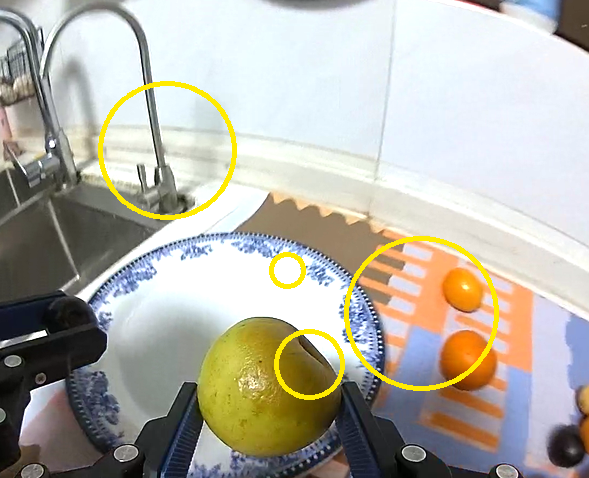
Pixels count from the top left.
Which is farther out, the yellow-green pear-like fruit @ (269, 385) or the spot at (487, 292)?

the spot at (487, 292)

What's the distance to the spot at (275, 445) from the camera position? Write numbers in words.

nine centimetres

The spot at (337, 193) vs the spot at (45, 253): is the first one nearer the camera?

yep

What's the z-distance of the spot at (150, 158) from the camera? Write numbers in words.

forty-seven centimetres

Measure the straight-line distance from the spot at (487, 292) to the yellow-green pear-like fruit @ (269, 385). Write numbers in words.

twenty-five centimetres

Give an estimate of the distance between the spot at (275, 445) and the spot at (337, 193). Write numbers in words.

thirty centimetres

